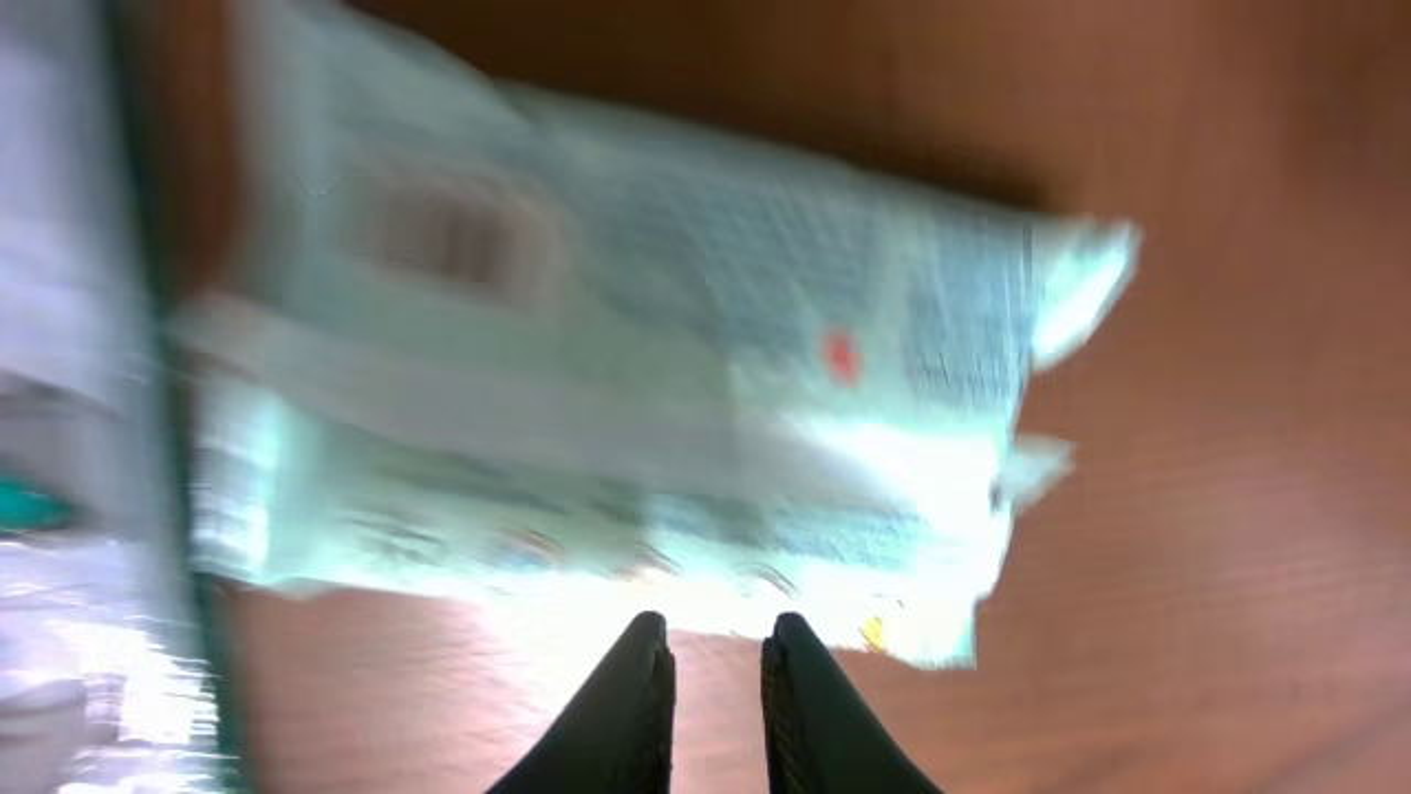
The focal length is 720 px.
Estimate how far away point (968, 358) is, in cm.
13.8
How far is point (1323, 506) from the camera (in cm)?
17.3
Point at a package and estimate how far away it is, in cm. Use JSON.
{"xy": [609, 329], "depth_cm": 12.2}
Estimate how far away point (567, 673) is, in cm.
14.2
